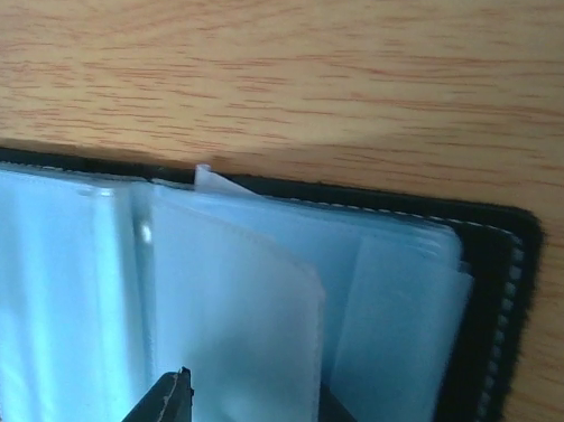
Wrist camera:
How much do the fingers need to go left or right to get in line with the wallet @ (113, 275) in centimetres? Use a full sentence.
The lateral offset of the wallet @ (113, 275) from the gripper fingertips is 3.1 cm to the left.
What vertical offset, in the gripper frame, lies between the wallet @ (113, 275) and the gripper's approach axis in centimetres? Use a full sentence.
Aligning the fingers with the wallet @ (113, 275), as seen in the wrist camera, takes a vertical move of 1.8 cm up.
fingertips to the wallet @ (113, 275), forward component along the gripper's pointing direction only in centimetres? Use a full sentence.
The wallet @ (113, 275) lies ahead of the gripper tips, along the gripper axis, by 2.1 cm.
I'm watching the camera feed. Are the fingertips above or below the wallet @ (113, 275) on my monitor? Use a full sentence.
The fingertips appear below the wallet @ (113, 275) in the camera image.
